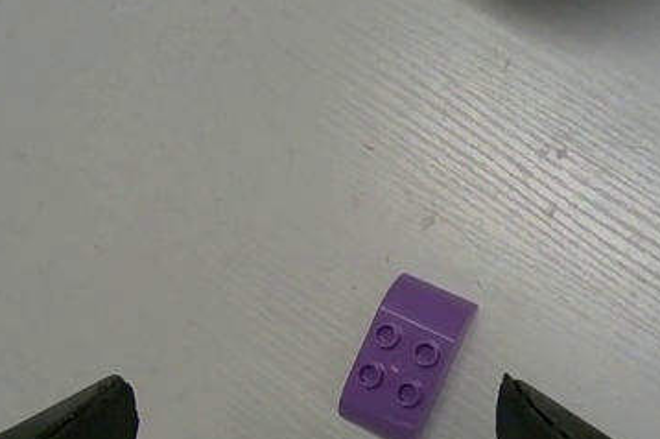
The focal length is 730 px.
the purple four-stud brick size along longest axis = 61 millimetres
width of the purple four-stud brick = 33 millimetres
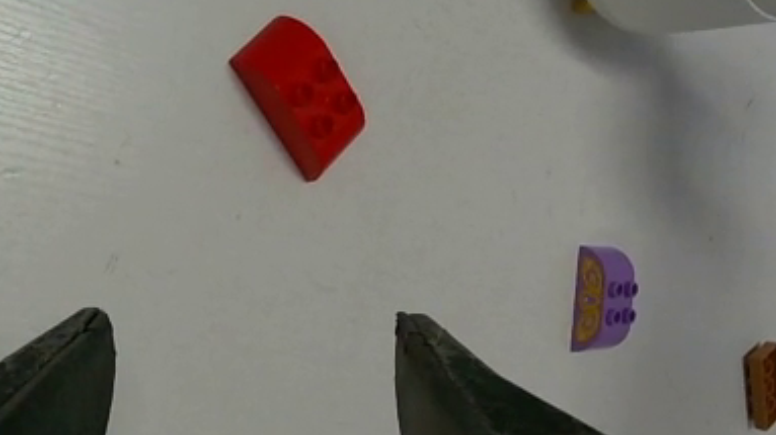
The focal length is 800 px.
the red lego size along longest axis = 59 millimetres
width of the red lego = 37 millimetres
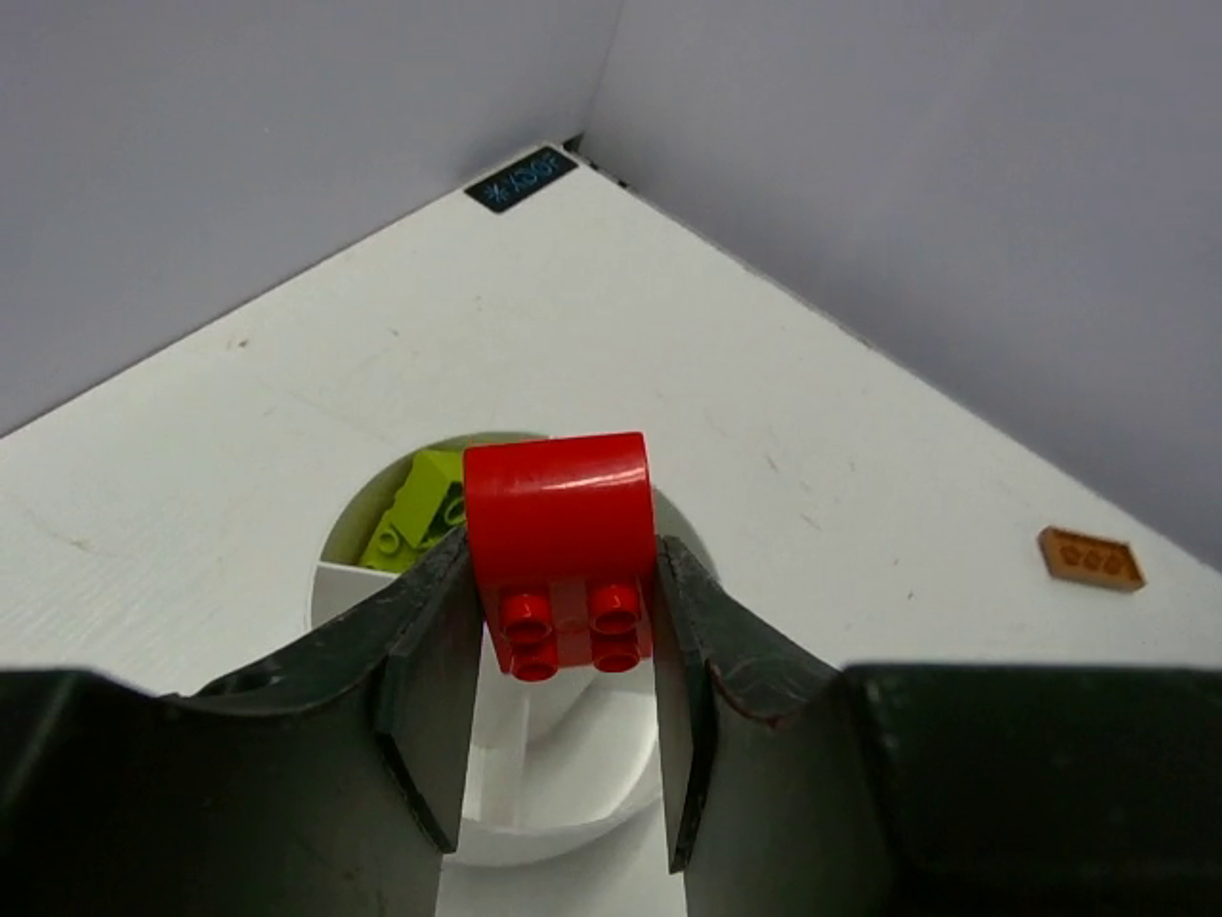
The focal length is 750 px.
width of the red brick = 31 millimetres
